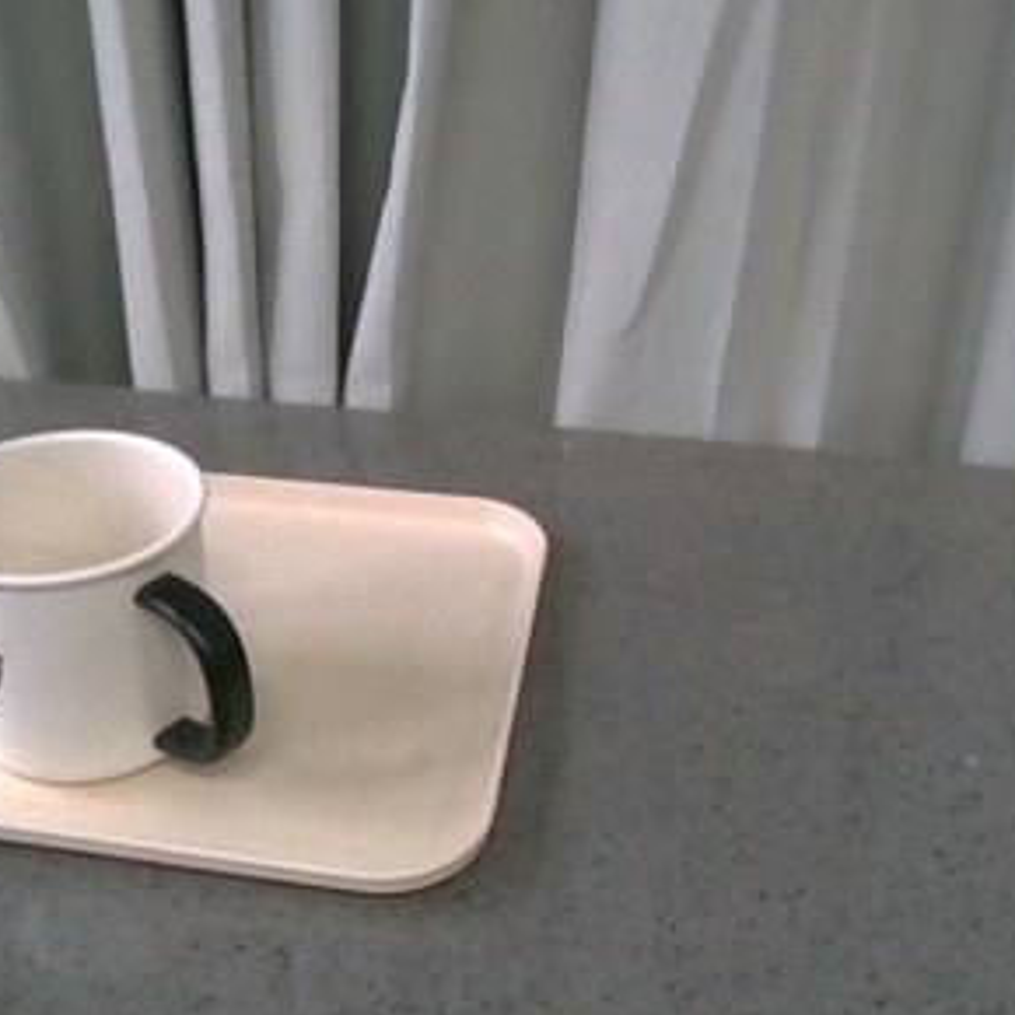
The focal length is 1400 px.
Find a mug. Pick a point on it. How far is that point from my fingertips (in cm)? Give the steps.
Where the fingertips would meet: at (534, 882), depth ≈ 10.0 cm
Mug: at (61, 544), depth ≈ 49.8 cm
Ahead = object depth − fingertip depth = 49.8 − 10.0 = 39.8 cm
Right of the fingertips ≈ -13.8 cm
Down from the fingertips ≈ -3.2 cm
Total distance = √(ahead² + right² + down²) = √(39.8² + (-13.8)² + (-3.2)²) = 42.2 cm
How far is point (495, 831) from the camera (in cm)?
44.8
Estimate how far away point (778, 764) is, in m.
0.474
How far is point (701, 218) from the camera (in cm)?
59.8
